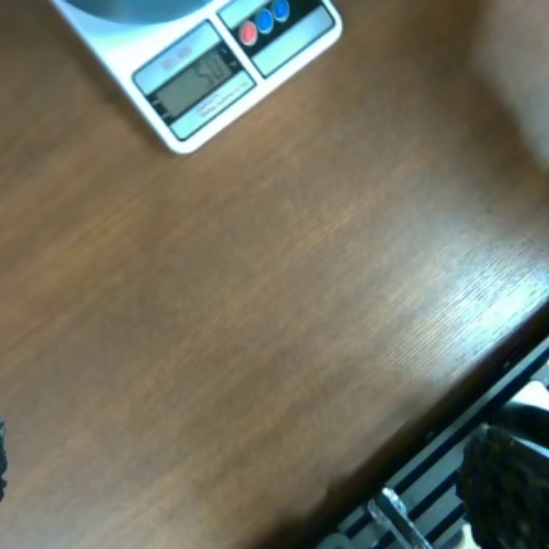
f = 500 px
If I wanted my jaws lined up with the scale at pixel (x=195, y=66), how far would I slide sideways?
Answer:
I'd say 3.1 cm to the left.
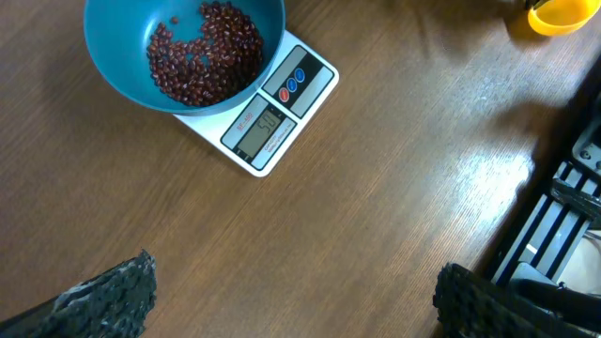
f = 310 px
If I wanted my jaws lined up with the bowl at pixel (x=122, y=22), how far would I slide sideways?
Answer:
I'd say 17.1 cm to the left.
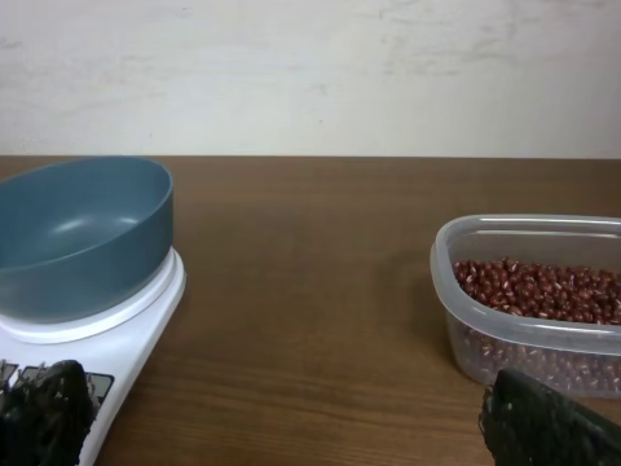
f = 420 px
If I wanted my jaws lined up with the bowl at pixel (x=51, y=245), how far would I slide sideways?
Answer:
I'd say 21.3 cm to the left.
